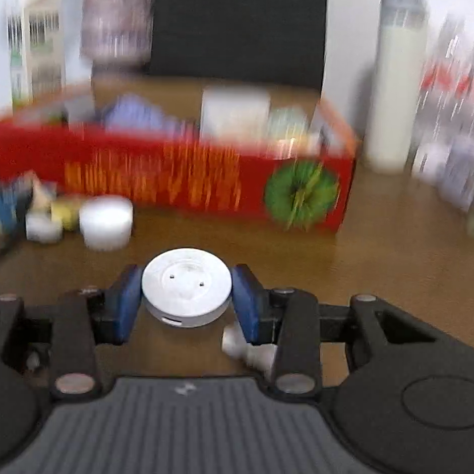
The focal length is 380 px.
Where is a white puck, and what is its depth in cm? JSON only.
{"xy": [185, 292], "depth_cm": 11.9}
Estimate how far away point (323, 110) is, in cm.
39.6
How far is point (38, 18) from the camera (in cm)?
48.1
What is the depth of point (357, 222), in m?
0.30
